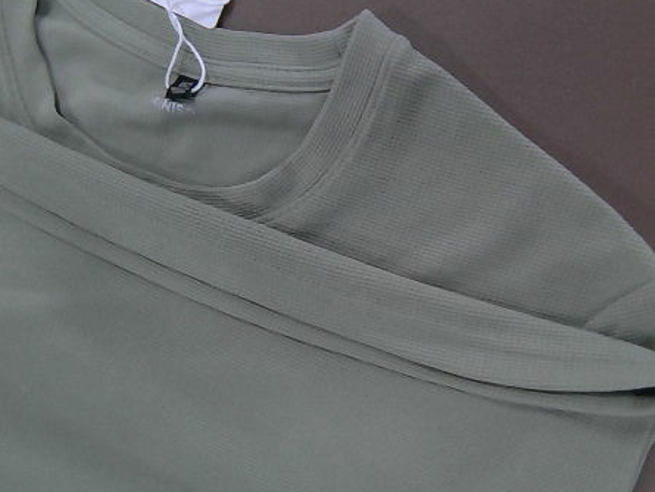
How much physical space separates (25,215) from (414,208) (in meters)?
0.21

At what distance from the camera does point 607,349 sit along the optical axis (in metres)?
0.29

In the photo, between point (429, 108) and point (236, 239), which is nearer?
point (429, 108)

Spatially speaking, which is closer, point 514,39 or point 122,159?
point 514,39

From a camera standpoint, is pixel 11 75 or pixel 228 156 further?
pixel 11 75

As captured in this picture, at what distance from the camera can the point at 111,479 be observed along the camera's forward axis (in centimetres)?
36.8

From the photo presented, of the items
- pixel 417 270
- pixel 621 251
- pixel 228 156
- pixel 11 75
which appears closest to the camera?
pixel 621 251

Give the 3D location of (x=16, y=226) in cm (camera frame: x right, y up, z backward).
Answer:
(-16.3, 1.0, -37.1)

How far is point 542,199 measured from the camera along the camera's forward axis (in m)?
0.29

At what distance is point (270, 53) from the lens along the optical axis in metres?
0.32

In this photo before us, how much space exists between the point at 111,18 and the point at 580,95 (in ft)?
0.74

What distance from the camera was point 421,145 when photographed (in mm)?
308

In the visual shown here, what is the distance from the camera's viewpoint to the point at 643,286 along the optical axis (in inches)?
11.29

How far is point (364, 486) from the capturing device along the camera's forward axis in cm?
32.9

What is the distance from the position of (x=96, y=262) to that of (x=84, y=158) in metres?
0.05

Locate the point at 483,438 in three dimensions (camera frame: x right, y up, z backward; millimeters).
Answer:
(72, -89, -310)

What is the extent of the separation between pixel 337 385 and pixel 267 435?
4.6 cm

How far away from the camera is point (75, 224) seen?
0.36 meters

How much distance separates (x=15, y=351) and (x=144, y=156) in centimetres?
13.1

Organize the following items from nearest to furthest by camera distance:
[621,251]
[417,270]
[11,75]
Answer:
[621,251] < [417,270] < [11,75]

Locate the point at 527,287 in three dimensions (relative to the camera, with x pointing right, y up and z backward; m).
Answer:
(0.090, -0.019, -0.299)

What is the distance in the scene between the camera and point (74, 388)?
1.214ft

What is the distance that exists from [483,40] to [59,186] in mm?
224
